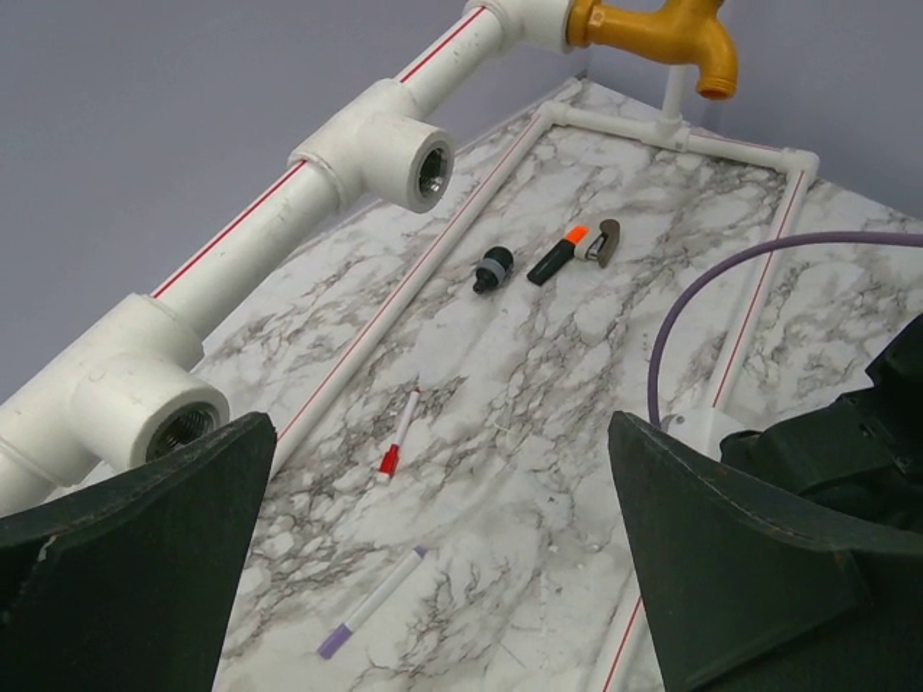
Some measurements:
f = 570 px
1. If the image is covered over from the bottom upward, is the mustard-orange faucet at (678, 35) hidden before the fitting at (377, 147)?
no
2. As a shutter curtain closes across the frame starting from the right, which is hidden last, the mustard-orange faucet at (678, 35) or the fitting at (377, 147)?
the fitting
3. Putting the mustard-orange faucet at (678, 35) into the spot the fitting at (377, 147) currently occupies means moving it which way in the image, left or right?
left
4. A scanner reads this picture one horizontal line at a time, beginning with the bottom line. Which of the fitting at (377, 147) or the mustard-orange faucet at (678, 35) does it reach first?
the fitting
